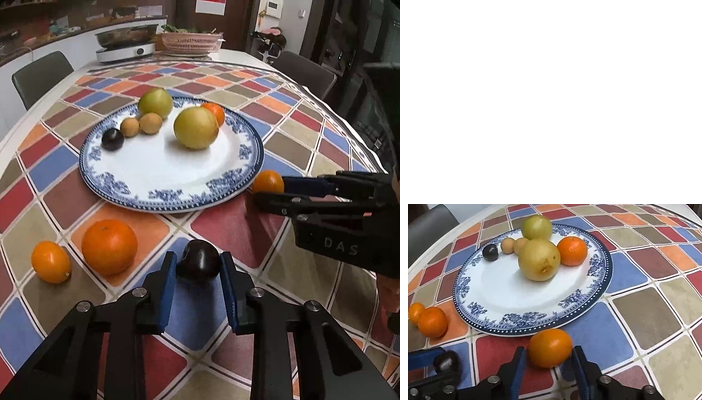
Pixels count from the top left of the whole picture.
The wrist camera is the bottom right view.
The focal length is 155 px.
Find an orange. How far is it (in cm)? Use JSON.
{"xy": [550, 347], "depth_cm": 11.0}
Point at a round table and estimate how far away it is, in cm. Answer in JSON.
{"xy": [672, 286], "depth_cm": 15.9}
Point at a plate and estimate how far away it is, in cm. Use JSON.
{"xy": [536, 296], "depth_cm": 17.2}
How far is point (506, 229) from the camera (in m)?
0.301
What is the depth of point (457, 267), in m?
0.245
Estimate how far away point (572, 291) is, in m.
0.162
